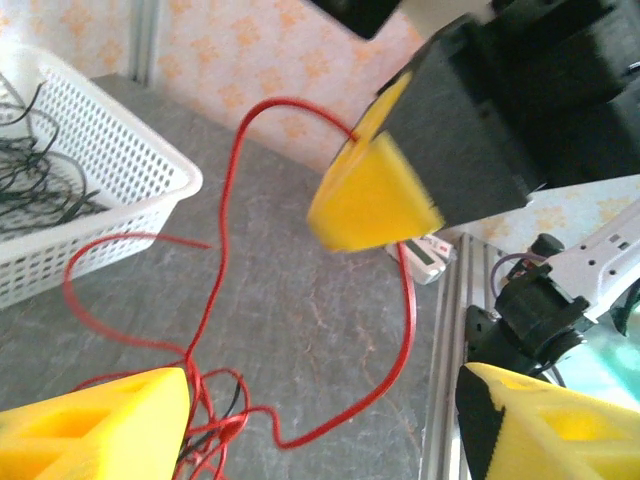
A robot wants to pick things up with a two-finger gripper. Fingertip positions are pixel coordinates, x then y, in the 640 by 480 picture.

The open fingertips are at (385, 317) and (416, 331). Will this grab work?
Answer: No

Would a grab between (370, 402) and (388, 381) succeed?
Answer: No

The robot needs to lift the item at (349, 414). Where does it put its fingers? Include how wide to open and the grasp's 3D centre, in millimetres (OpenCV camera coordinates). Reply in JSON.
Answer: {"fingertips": [[366, 378], [393, 404]], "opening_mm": 30, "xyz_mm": [54, 126, 328]}

